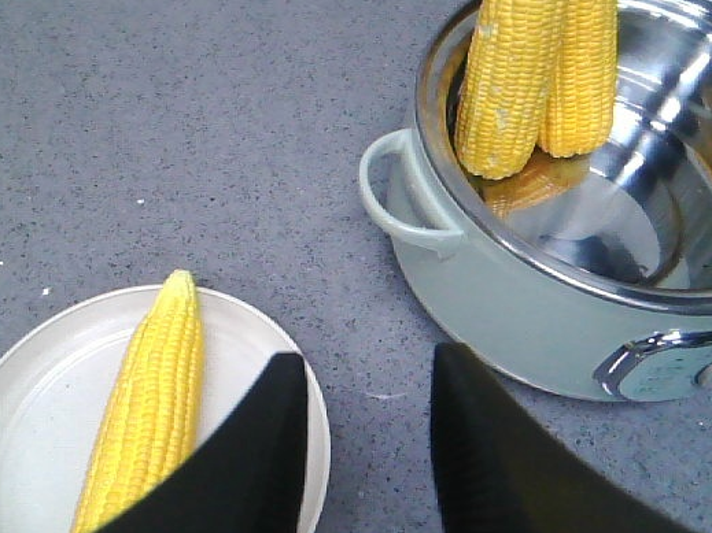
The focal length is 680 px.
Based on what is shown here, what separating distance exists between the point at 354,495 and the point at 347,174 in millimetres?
223

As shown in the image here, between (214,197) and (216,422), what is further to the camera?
(214,197)

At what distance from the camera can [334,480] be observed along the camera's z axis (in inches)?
15.11

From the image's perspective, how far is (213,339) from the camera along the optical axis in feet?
1.34

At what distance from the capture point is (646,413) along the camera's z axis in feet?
1.36

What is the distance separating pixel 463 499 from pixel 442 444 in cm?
1.3

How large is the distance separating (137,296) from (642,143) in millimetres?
349

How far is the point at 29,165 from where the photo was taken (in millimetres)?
475

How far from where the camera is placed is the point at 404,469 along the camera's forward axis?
1.277 feet

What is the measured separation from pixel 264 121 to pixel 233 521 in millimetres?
467

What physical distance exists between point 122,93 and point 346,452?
32.1 centimetres

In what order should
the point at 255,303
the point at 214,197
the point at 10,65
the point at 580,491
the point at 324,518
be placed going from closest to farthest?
the point at 580,491 → the point at 324,518 → the point at 255,303 → the point at 214,197 → the point at 10,65

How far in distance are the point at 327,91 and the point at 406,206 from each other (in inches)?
8.09

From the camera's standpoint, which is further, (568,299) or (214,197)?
(214,197)

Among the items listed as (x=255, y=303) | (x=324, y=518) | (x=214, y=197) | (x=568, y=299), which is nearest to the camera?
(x=568, y=299)

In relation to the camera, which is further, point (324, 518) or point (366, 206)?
point (324, 518)

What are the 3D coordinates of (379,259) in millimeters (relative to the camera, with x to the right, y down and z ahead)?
(16, -4, 456)

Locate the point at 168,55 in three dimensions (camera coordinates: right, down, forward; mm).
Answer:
(-152, -171, 541)

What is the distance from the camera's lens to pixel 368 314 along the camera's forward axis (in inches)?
17.13

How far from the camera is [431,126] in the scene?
0.35 m

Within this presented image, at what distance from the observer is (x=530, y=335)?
1.150 ft

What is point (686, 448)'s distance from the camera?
40.7cm

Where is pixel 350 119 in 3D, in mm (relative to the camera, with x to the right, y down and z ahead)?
(-5, -114, 518)
